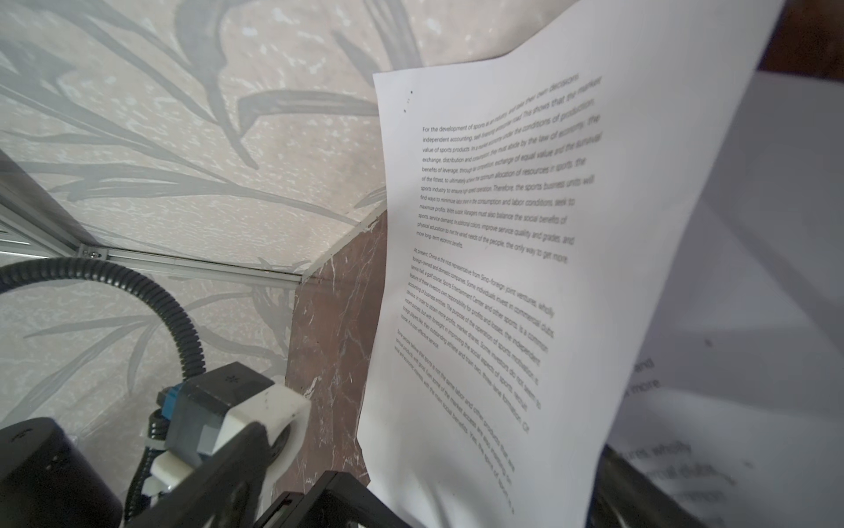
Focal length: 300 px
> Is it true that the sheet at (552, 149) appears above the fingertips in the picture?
yes
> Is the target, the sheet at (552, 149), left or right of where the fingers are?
right
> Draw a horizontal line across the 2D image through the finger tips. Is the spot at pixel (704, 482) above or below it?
below
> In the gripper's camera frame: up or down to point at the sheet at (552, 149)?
up
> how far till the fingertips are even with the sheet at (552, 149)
0.062 m
